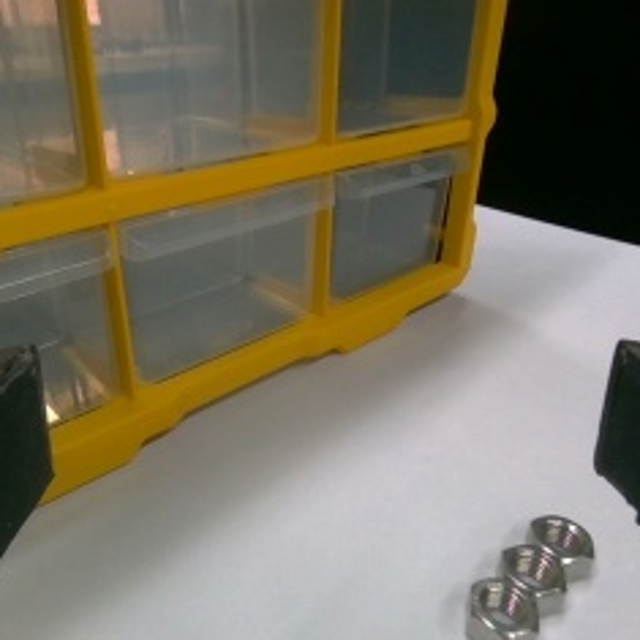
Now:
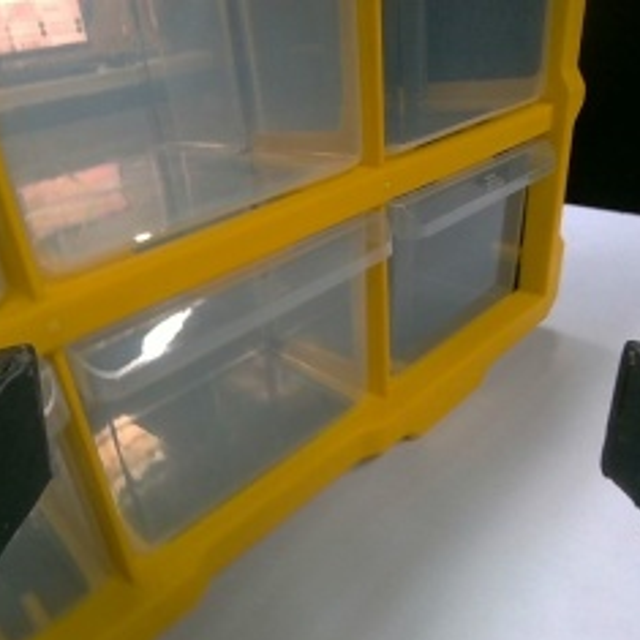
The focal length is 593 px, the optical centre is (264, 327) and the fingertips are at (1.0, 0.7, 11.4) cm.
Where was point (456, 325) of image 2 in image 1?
[385, 279]
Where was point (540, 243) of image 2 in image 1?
[457, 226]
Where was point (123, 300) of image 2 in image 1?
[157, 200]
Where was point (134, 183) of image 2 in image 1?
[157, 142]
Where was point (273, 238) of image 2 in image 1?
[254, 180]
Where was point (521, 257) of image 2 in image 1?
[443, 236]
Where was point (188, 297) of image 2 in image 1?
[196, 208]
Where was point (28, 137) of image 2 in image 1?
[100, 94]
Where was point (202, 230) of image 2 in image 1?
[210, 166]
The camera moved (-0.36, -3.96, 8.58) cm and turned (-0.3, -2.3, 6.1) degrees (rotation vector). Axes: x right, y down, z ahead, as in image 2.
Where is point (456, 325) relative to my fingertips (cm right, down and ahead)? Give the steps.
Match in image 1: (385, 279)
Lens distortion: small
Corrected for the turn = (385, 279) rotated by (0.3, 2.3, -6.1) degrees = (404, 261)
Parallax in y = 261 - 325 = -64 px
Pixels from centre = 261 - 327 = -66 px
Depth = (focal length × move down - pixels from centre × move ahead) / parallax = (593 × (-3.96) - (-66) × 8.58) / (-64) = (-2348.28 - (-566.28)) / (-64) = -1782 / (-64) = 27.8 cm
Right of the camera = (x - centre x) × depth / focal length = (456 - 264) × 27.8 / 593 = 9.0 cm
Down from the camera = (y - centre y) × depth / focal length = (325 - 327) × 27.8 / 593 = -0.1 cm
Offset = (right, down, depth) - fingertips = (9.0, -0.1, 27.8) - (1.0, 0.7, 11.4) = (8.0, -0.8, 16.4) cm
Between the fingers? no
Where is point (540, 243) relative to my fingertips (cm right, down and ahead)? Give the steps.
Match in image 1: (457, 226)
Lens distortion: small
Corrected for the turn = (457, 226) rotated by (0.3, 2.3, -6.1) degrees = (472, 200)
Parallax in x = 472 - 540 = -68 px
Pixels from centre = 472 - 264 = 208 px
Depth = (focal length × move right - pixels from centre × move ahead) / parallax = (593 × (-0.36) - 208 × 8.58) / (-68) = (-213.48 - 1784.64) / (-68) = -1998.12 / (-68) = 29.4 cm
Right of the camera = (x - centre x) × depth / focal length = (540 - 264) × 29.4 / 593 = 13.7 cm
Down from the camera = (y - centre y) × depth / focal length = (243 - 327) × 29.4 / 593 = -4.2 cm
Offset = (right, down, depth) - fingertips = (13.7, -4.2, 29.4) - (1.0, 0.7, 11.4) = (12.7, -4.9, 18.0) cm
Between the fingers? no
